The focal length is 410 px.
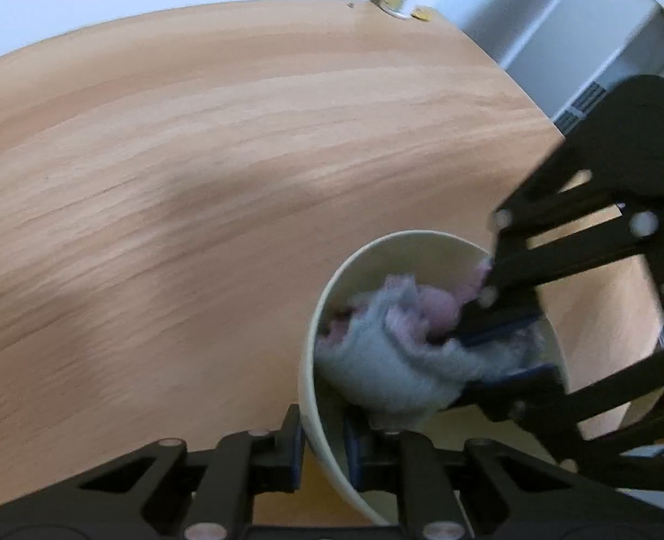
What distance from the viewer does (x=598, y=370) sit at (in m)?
0.295

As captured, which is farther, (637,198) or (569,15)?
(569,15)

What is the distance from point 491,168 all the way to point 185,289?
0.981ft

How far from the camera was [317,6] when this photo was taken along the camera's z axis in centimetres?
41.4

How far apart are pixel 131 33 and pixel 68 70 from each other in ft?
0.242

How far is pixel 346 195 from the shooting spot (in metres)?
0.278

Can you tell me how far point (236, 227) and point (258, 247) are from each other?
0.018 meters

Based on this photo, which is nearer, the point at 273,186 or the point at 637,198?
the point at 637,198

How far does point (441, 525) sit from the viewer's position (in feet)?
0.183

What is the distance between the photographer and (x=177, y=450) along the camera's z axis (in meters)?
0.084

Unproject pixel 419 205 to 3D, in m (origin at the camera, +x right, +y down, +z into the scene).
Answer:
(0.065, -0.049, 0.300)

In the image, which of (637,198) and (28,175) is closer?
(637,198)

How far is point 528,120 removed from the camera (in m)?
0.456

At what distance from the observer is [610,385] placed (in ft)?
0.307

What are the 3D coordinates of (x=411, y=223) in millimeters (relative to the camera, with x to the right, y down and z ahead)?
(57, -34, 287)

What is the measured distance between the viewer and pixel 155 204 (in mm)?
224

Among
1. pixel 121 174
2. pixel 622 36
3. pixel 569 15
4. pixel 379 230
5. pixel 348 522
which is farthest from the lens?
pixel 569 15

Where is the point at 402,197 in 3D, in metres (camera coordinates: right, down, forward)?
(0.052, -0.054, 0.297)

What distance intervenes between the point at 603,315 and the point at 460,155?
209 millimetres

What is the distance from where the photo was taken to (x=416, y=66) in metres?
0.411

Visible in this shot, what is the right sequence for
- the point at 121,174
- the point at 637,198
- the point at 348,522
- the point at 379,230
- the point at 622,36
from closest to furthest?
the point at 637,198, the point at 348,522, the point at 121,174, the point at 379,230, the point at 622,36

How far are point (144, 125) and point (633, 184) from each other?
27.5 centimetres

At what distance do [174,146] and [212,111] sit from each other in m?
0.046
